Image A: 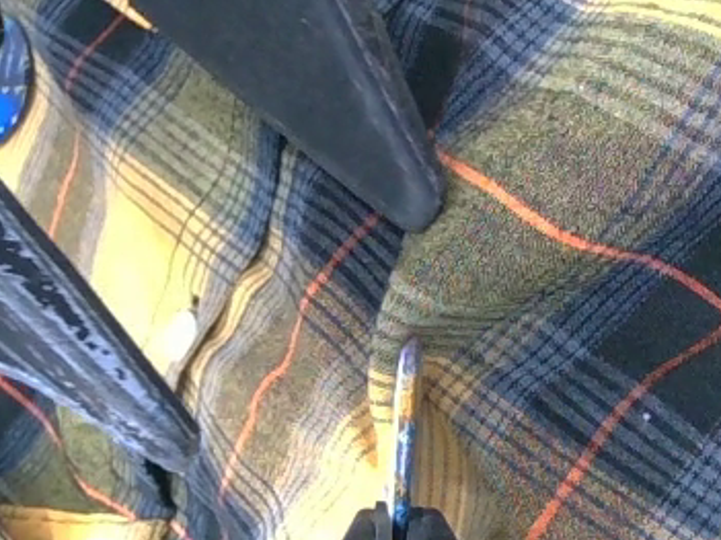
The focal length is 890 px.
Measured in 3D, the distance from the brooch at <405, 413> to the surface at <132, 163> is 115 millimetres.
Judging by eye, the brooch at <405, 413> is 159 millimetres from the camera.
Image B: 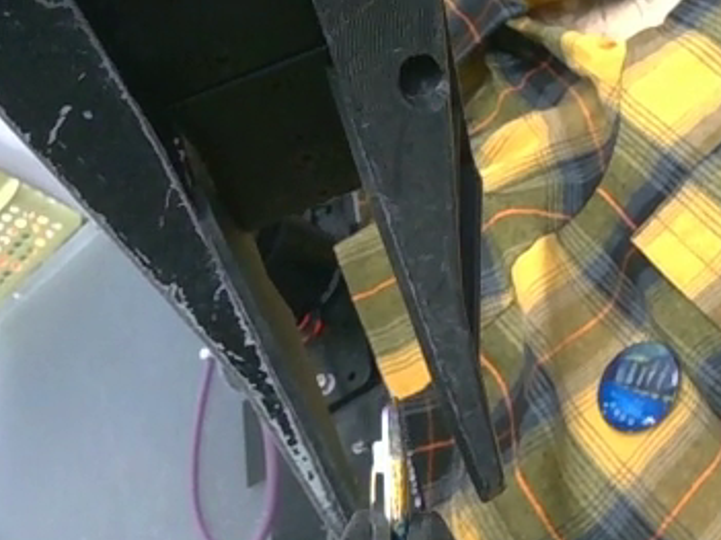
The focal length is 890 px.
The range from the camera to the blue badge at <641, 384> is 398 millimetres.
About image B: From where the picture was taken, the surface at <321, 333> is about 580 millimetres away.
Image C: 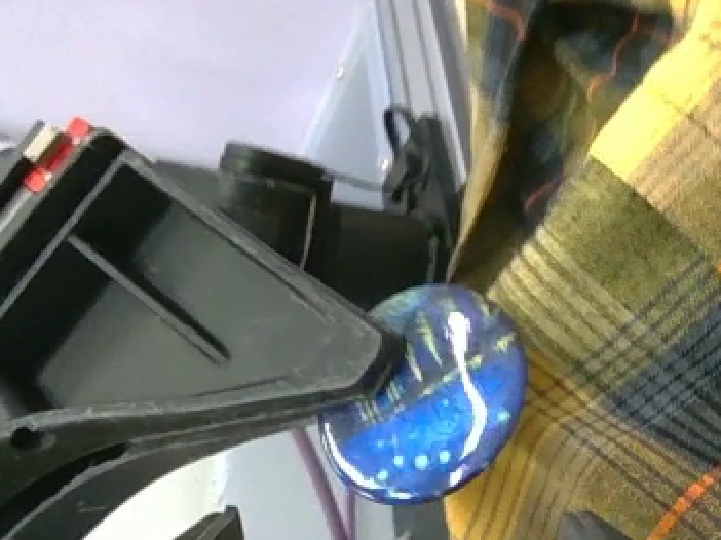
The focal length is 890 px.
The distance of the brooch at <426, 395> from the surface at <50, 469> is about 91 millimetres.
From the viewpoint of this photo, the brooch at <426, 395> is 168 millimetres away.
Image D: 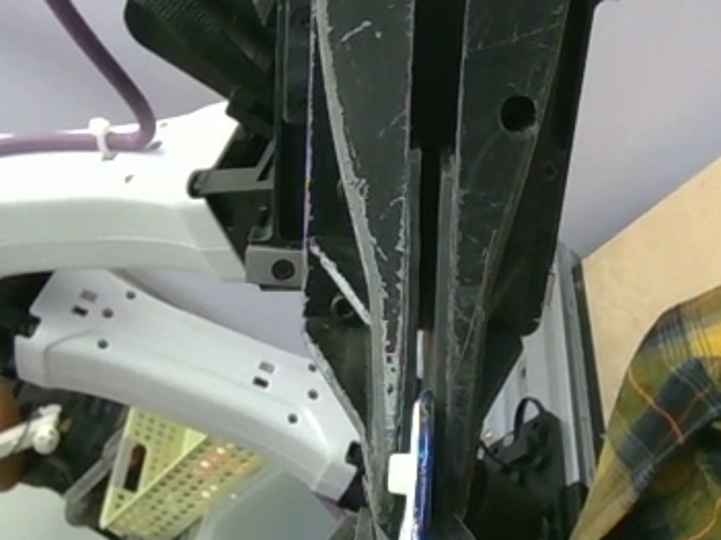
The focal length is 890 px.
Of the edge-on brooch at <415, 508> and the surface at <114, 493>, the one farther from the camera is the surface at <114, 493>.
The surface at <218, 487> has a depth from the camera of 1038 millimetres.
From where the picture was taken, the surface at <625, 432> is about 519 millimetres away.
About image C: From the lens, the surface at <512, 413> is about 163 millimetres away.
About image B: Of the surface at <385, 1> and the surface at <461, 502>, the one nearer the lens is the surface at <385, 1>.
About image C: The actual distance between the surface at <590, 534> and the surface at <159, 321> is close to 112 millimetres.
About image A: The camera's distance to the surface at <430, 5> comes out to 187 millimetres.
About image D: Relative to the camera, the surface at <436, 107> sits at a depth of 190 millimetres.
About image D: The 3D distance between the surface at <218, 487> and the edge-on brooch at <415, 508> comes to 940 millimetres.
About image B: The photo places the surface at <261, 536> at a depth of 537 millimetres.
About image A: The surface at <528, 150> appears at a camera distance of 155 millimetres.
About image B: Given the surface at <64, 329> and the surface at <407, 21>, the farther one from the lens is the surface at <64, 329>.
